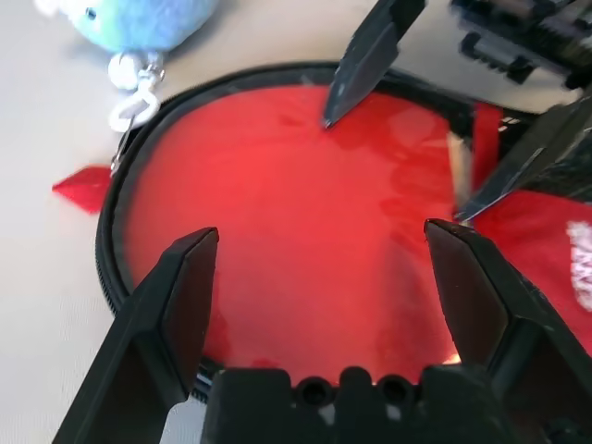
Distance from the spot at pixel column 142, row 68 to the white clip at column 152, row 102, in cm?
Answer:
2.7
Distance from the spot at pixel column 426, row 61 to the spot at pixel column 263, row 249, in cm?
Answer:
14.7
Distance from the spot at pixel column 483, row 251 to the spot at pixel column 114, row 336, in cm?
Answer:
8.5
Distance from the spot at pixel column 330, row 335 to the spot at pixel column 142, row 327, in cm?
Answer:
7.7
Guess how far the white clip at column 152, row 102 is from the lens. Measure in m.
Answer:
0.180
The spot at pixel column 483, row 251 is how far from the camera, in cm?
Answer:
8.9
